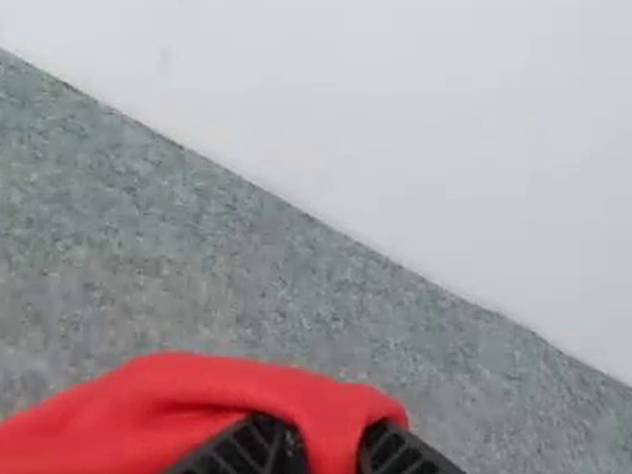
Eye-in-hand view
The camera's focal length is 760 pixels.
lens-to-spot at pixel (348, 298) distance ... 15.3 inches
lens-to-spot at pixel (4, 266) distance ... 13.2 inches
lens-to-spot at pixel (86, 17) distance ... 16.6 inches
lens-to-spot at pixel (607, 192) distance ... 15.2 inches
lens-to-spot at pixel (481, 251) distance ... 17.0 inches
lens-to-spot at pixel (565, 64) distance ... 14.1 inches
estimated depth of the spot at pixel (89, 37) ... 16.8 inches
